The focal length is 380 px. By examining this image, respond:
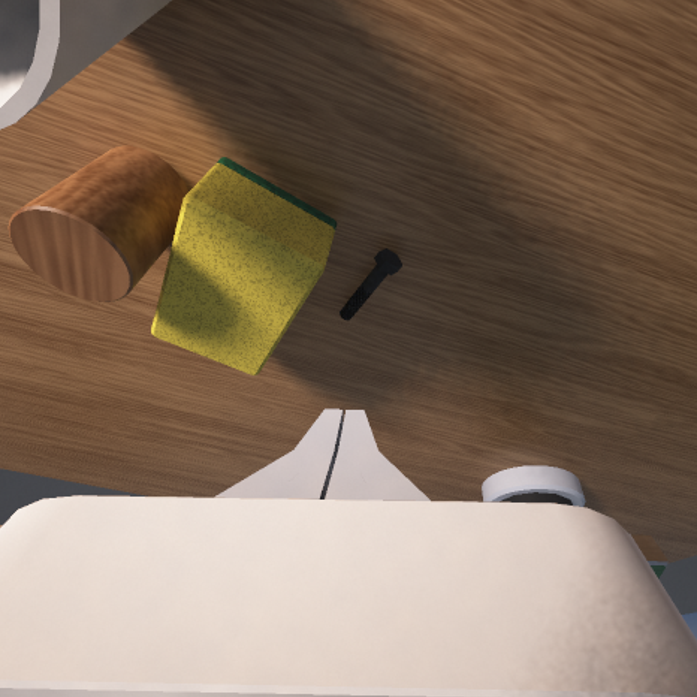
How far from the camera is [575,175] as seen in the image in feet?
0.502

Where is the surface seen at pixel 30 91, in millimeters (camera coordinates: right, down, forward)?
(-60, -49, 76)

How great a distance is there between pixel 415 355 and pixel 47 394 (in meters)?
0.308

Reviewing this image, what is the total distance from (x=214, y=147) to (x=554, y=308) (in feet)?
0.618

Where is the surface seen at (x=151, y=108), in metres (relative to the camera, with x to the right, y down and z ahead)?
(-0.079, -0.098, 0.159)

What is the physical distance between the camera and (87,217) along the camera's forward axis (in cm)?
13.6

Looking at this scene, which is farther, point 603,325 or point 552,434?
point 552,434

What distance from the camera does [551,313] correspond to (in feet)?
0.680

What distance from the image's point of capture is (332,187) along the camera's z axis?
17.2 centimetres

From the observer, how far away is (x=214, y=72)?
14.6 cm

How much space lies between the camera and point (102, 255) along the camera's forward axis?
0.144m

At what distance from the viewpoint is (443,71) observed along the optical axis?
13.4cm

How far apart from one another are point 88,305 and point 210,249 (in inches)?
5.61

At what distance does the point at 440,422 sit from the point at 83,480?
43.1cm

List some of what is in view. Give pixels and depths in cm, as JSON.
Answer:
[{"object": "sponge", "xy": [240, 266], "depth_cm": 16.1}, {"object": "cylinder", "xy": [102, 225], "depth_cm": 13.9}, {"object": "bolt", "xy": [383, 266], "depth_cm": 18.5}]

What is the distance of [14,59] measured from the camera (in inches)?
3.99
